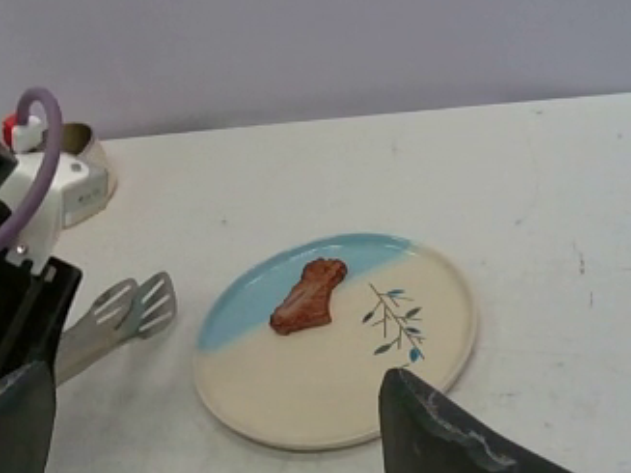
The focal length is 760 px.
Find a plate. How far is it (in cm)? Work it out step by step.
Position in the image: (298, 389)
Opposite edges: (197, 388), (472, 297)
Size in the image = sqrt((472 - 197)^2 + (388 - 297)^2) = 290 px
Actual size: about 20.7 cm
Distance = focal length * actual size / size in the image = 760 * 20.7 / 290 = 54.2 cm
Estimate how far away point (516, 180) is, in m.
0.627
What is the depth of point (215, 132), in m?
0.853
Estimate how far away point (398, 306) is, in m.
0.550
